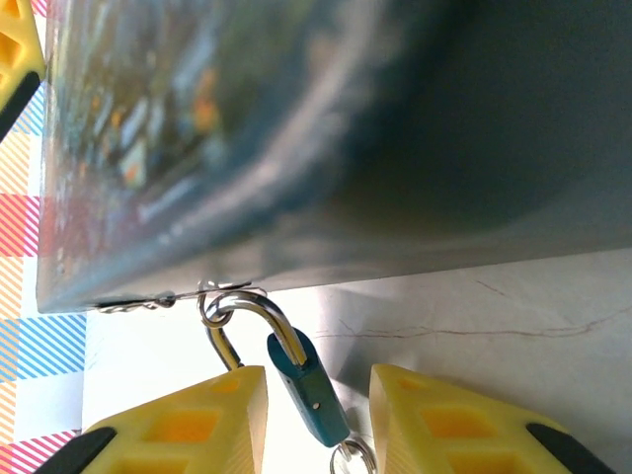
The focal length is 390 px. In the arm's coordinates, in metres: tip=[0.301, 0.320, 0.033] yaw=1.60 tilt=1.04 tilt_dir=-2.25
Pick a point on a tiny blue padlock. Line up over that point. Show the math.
Tiny blue padlock: pixel (308, 382)
Spot straight below the gripper: (317, 384)
Error right in the picture: about -0.002 m
Error up in the picture: about 0.000 m
Picture right, in the arm's axes = (cos(yaw), sin(yaw)) = (cos(1.60), sin(1.60)) = (-0.029, 1.000)
Picture up, in the arm's axes = (-sin(yaw), cos(yaw)) = (-1.000, -0.029)
Move = error right * picture right + error up * picture up = -0.002 * (-0.029, 1.000) + 0.000 * (-1.000, -0.029) = (0.000, -0.002) m
Target = tip + move = (0.301, 0.320) + (0.000, -0.002) = (0.301, 0.318) m
Length of the move = sqrt(0.000^2 + (-0.002)^2) = 0.002 m
Lined up before moving (within 0.02 m)? 0.002 < 0.02, so yes
